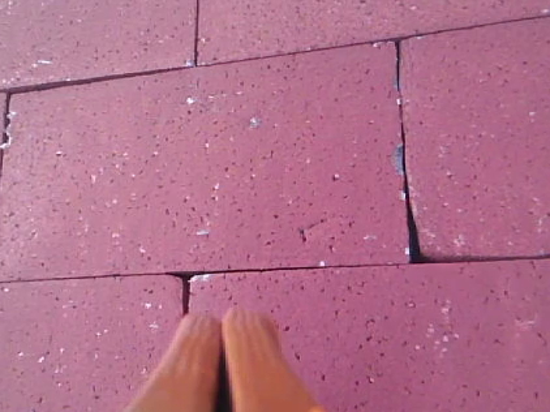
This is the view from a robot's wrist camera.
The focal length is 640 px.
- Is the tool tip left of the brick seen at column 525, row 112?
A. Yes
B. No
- A.
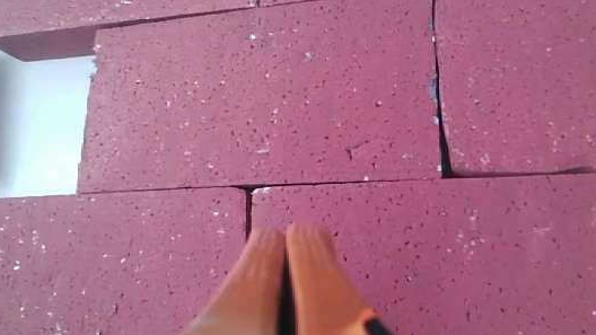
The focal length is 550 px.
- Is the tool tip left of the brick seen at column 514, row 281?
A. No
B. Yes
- B.
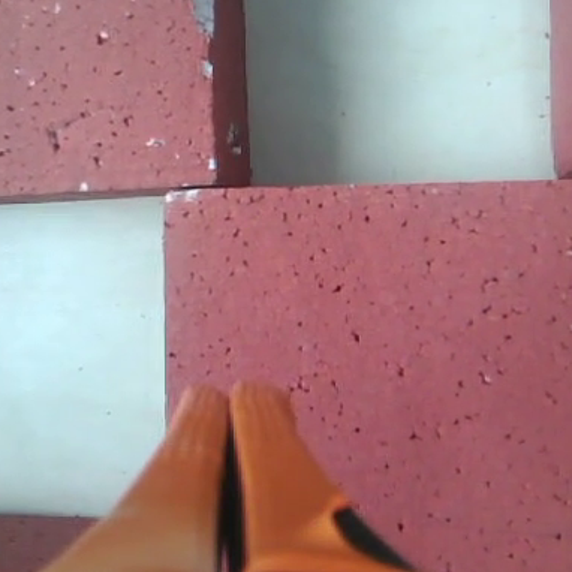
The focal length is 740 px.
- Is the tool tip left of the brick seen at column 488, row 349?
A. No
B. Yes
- B.
